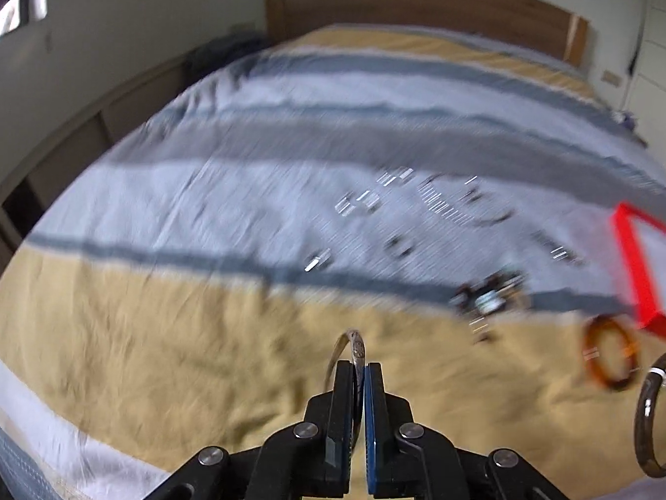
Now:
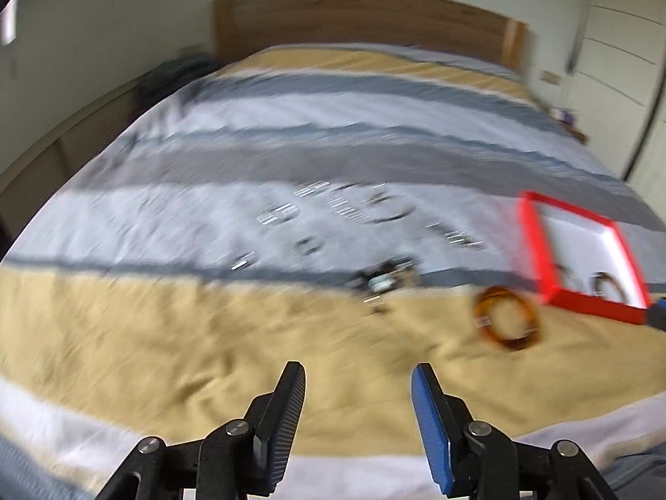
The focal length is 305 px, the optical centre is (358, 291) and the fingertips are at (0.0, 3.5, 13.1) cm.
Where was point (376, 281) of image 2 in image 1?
[484, 300]
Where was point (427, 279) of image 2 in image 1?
[537, 301]
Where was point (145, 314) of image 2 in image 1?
[190, 322]
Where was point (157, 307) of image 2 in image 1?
[206, 313]
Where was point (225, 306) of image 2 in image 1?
[296, 320]
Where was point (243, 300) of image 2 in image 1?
[320, 314]
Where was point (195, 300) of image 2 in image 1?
[256, 308]
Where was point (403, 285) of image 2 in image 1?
[512, 307]
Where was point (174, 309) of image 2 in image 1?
[228, 317]
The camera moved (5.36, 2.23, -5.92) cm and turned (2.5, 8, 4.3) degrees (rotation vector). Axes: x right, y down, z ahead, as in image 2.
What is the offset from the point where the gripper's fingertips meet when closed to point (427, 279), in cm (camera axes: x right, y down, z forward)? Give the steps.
In image 1: (537, 301)
Lens distortion: too large to triangulate
Depth by eye ~ 32.5 cm
Right of the camera ~ 7.6 cm
Down from the camera ~ -1.4 cm
From the fingertips = (right, down, depth) - fingertips = (7.6, -1.4, 32.5) - (0.0, 3.5, 13.1) = (7.6, -4.9, 19.4) cm
Between the fingers? no
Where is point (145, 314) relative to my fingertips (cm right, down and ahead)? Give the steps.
In image 1: (190, 322)
Lens distortion: significant, but it mostly cancels in the depth
Without the rotation = (190, 322) rotated by (-2.5, -8, -4.3) degrees = (132, 355)
Disparity in y = 355 - 314 = 41 px
Pixels from centre = 355 - 291 = 64 px
Depth = (focal length * move down - pixels from centre * move ahead) / disparity = (305 * 2.23 - 64 * (-5.92)) / 41 = (680.15 - (-378.88)) / 41 = 1059.03 / 41 = 25.8 cm
Right of the camera ~ -21.9 cm
Down from the camera ~ 2.4 cm
From the fingertips = (right, down, depth) - fingertips = (-21.9, 2.4, 25.8) - (0.0, 3.5, 13.1) = (-21.9, -1.1, 12.7) cm
Between the fingers? no
